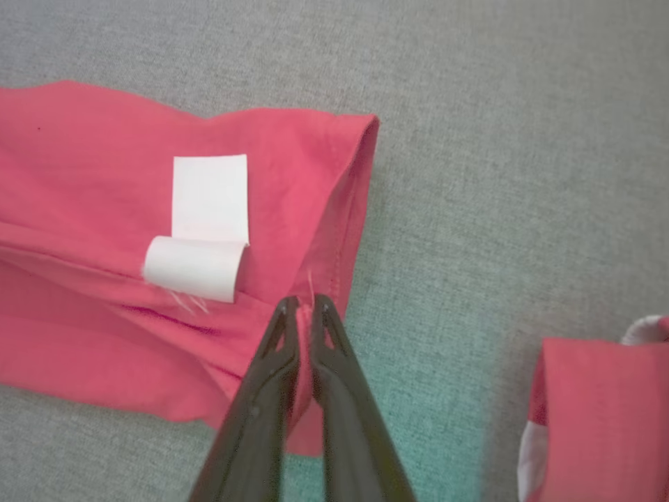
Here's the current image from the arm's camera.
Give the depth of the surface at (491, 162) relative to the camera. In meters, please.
0.155 meters
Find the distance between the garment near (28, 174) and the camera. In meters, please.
0.122 meters
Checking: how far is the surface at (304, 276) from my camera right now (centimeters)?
10.8 centimeters
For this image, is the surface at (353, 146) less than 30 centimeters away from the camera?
yes
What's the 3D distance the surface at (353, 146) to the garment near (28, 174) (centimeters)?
12.5 centimeters
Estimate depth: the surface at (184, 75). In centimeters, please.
16.1 centimeters
